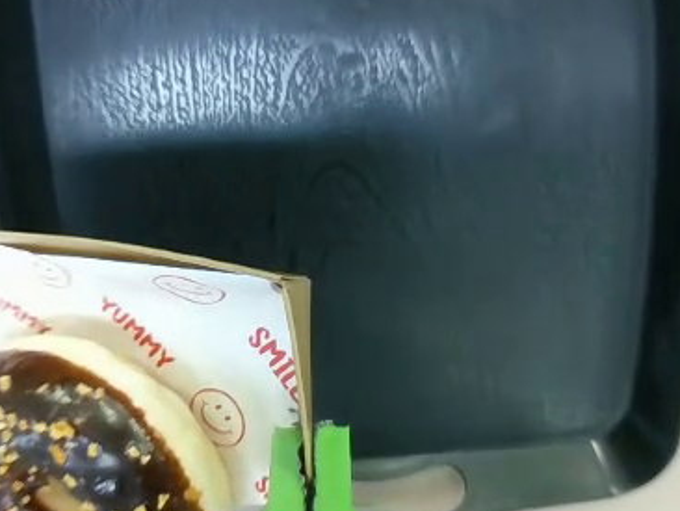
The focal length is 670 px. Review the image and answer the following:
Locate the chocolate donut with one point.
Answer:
(75, 448)

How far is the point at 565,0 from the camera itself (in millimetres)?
243

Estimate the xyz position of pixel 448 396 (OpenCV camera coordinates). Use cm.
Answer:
(4.9, 6.3, 29.4)

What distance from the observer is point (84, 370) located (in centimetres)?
15.0

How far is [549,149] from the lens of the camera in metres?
0.261

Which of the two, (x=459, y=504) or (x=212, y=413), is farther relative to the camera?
(x=459, y=504)

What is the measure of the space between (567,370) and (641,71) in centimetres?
13.6

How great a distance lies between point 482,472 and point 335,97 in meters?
0.183

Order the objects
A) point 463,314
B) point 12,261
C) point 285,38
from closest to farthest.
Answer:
1. point 12,261
2. point 285,38
3. point 463,314

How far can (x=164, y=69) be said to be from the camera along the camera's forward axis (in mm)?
246

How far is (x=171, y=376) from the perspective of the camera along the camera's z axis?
0.492 feet

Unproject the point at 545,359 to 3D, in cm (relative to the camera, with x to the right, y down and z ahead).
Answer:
(9.2, 4.6, 29.0)

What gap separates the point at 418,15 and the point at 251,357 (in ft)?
0.520

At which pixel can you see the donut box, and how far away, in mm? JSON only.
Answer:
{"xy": [119, 259], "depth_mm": 143}

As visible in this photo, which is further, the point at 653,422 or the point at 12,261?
the point at 653,422

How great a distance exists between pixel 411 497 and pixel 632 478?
0.108 meters

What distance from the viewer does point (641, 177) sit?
266mm

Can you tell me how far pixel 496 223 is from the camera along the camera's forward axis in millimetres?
270

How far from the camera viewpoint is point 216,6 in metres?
0.240
